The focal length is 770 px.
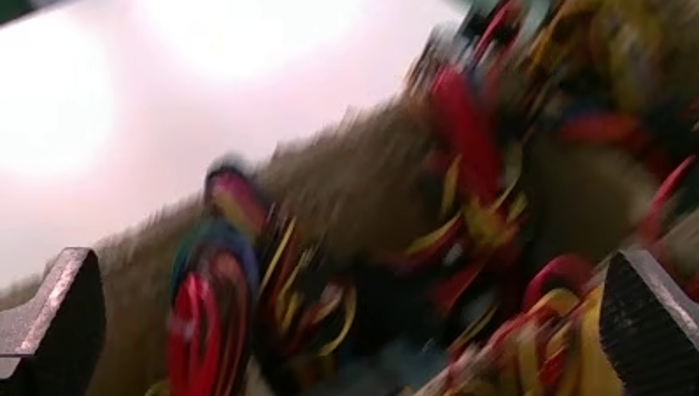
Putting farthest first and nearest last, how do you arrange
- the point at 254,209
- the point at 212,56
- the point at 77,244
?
the point at 212,56
the point at 77,244
the point at 254,209

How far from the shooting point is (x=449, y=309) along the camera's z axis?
33.6 centimetres

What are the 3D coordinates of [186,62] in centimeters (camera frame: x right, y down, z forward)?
(-17.8, -14.7, 82.7)

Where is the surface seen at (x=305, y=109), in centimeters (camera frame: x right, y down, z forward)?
(-4.4, -8.6, 74.9)

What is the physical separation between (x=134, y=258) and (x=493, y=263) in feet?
0.50

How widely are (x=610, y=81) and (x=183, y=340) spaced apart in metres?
0.20

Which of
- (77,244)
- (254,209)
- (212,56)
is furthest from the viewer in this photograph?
(212,56)

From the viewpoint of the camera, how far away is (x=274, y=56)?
0.81 meters

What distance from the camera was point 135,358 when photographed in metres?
0.31

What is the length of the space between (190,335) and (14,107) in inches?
25.97

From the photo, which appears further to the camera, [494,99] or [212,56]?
[212,56]

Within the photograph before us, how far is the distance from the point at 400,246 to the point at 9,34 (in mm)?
762

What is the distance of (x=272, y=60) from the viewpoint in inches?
31.76

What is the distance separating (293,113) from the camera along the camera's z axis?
29.49 inches

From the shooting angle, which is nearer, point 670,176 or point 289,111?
point 670,176

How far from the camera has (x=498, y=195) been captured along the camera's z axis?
0.995 ft

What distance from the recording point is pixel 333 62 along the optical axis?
31.06 inches

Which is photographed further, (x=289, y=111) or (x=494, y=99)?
(x=289, y=111)

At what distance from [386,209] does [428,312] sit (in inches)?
1.89

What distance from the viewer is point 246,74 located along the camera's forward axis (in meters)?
0.80

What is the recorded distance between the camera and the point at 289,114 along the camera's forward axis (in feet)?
2.45

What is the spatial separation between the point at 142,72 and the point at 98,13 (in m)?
0.15

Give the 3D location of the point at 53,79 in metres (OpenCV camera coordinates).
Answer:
(-0.335, -0.134, 0.848)
